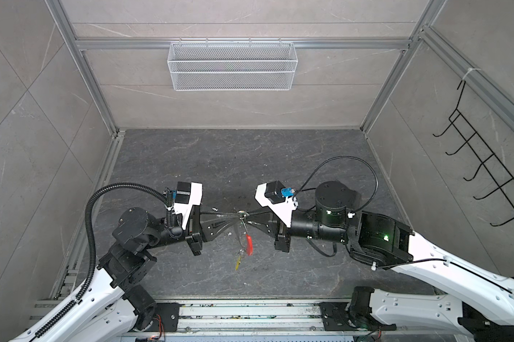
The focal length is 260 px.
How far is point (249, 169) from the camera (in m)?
1.088
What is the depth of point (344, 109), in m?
1.187
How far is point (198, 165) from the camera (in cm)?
110.3
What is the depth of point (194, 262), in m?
0.854
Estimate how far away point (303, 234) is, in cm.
49.3
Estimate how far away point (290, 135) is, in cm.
121.2
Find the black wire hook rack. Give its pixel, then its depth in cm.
(474, 142), 73.4 cm
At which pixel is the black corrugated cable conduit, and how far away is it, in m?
(120, 185), 0.428 m
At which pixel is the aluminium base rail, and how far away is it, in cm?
(196, 316), 76.4 cm
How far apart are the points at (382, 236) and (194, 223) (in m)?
0.327
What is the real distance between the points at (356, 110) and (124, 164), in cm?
104.8
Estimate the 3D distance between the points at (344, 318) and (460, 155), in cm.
58.5
